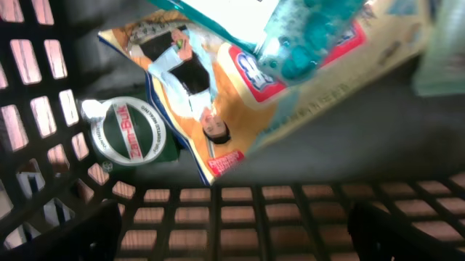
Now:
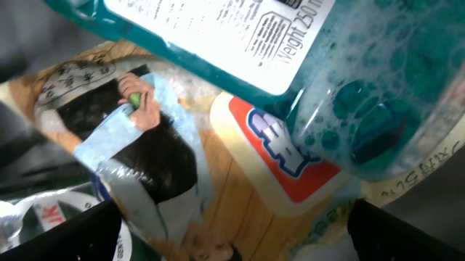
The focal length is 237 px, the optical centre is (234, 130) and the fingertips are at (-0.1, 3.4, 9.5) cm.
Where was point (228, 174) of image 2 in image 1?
[225, 85]
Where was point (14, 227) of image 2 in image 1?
[101, 117]
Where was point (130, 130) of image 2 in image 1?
[176, 59]
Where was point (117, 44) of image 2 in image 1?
[166, 12]
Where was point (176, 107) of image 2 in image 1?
[200, 49]
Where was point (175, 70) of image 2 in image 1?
[200, 29]
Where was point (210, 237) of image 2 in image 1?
[214, 118]
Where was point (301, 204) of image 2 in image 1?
[262, 103]
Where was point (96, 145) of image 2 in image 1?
[159, 64]
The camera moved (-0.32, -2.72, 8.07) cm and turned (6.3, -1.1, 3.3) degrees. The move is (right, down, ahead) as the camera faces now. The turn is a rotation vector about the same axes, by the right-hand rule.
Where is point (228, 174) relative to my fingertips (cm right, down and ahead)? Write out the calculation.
Match in image 1: (225, 85)
Lens distortion: small
Without the rotation = (225, 85) rotated by (-6.3, 1.1, -3.3) degrees = (228, 112)
Parallax in y = 112 - 174 = -62 px
Pixels from centre = 112 - 130 = -18 px
Depth = (focal length * move down - pixels from centre * move ahead) / parallax = (237 * (-2.72) - (-18) * 8.07) / (-62) = (-644.64 - (-145.26)) / (-62) = -499.38 / (-62) = 8.1 cm
Right of the camera = (x - centre x) * depth / focal length = (228 - 234) * 8.1 / 237 = -0.2 cm
Down from the camera = (y - centre y) * depth / focal length = (174 - 130) * 8.1 / 237 = 1.5 cm
From the fingertips = (right, down, depth) - fingertips = (-0.2, 1.5, 8.1) - (-0.1, 3.4, 9.5) = (-0.1, -1.9, -1.4) cm
Between the fingers? no
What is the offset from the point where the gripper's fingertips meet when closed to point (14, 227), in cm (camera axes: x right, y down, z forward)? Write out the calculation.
Match in image 1: (101, 117)
Lens distortion: small
Without the rotation = (101, 117) rotated by (-6.3, 1.1, -3.3) degrees = (107, 151)
Parallax in x = 107 - 14 = 93 px
Pixels from centre = 107 - 234 = -127 px
Depth = (focal length * move right - pixels from centre * move ahead) / parallax = (237 * (-0.32) - (-127) * 8.07) / 93 = (-75.84 - (-1024.89)) / 93 = 949.05 / 93 = 10.2 cm
Right of the camera = (x - centre x) * depth / focal length = (14 - 234) * 10.2 / 237 = -9.5 cm
Down from the camera = (y - centre y) * depth / focal length = (227 - 130) * 10.2 / 237 = 4.2 cm
From the fingertips = (right, down, depth) - fingertips = (-9.5, 4.2, 10.2) - (-0.1, 3.4, 9.5) = (-9.4, 0.8, 0.7) cm
Between the fingers? no
